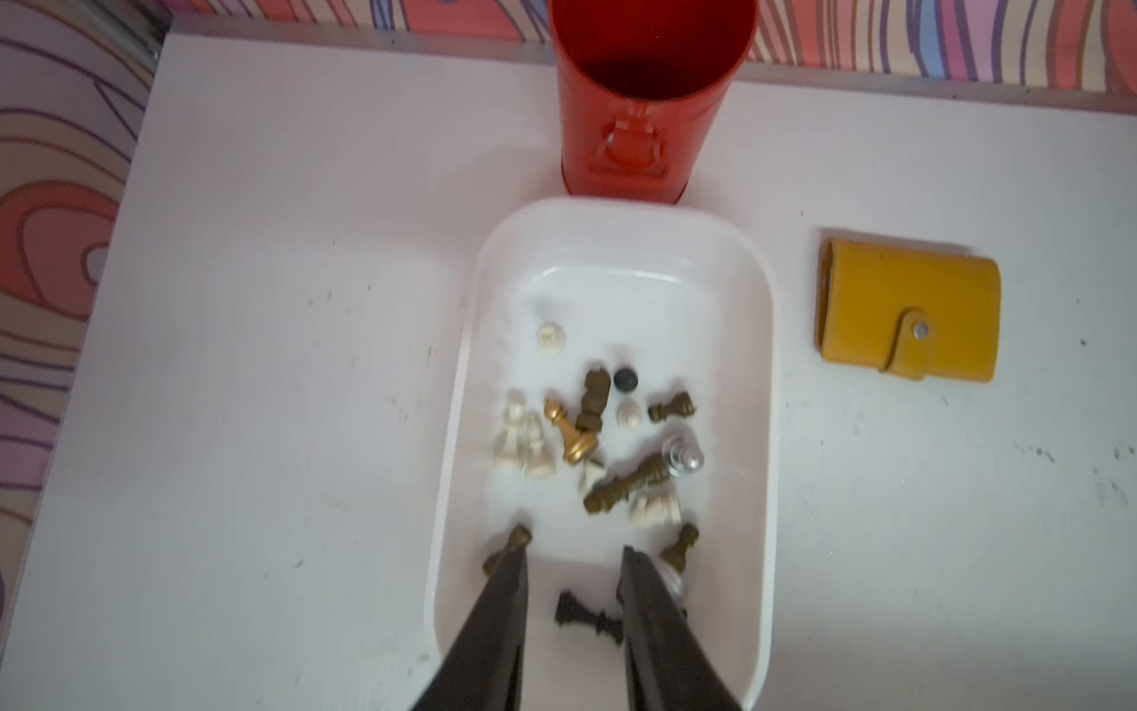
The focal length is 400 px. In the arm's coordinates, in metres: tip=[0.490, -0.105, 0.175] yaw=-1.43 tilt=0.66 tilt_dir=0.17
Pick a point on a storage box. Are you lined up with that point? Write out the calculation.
Storage box: at (614, 288)
Spot straight below the gripper: (575, 484)
Offset right in the picture ~ 0.026 m
Offset up in the picture ~ 0.121 m
Picture right, in the arm's axes = (cos(yaw), sin(yaw)) = (cos(-1.43), sin(-1.43)) = (0.140, -0.990)
Picture up, in the arm's axes = (-sin(yaw), cos(yaw)) = (0.990, 0.140)
Move = offset right * picture right + offset up * picture up = 0.026 * (0.140, -0.990) + 0.121 * (0.990, 0.140) = (0.123, -0.009) m
New position = tip + move = (0.490, -0.105) + (0.123, -0.009) = (0.613, -0.114) m
Length of the move = sqrt(0.123**2 + (-0.009)**2) = 0.123 m
Lined up (within 0.02 m)? 0.123 >= 0.02, so no
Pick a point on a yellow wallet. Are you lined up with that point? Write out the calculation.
Yellow wallet: at (907, 309)
Spot straight below the gripper: (575, 484)
Offset right in the picture ~ 0.210 m
Offset up in the picture ~ 0.102 m
Picture right, in the arm's axes = (cos(yaw), sin(yaw)) = (cos(-1.43), sin(-1.43)) = (0.140, -0.990)
Picture up, in the arm's axes = (-sin(yaw), cos(yaw)) = (0.990, 0.140)
Move = offset right * picture right + offset up * picture up = 0.210 * (0.140, -0.990) + 0.102 * (0.990, 0.140) = (0.130, -0.194) m
New position = tip + move = (0.490, -0.105) + (0.130, -0.194) = (0.620, -0.299) m
Length of the move = sqrt(0.130**2 + (-0.194)**2) = 0.234 m
Lined up (within 0.02 m)? 0.234 >= 0.02, so no
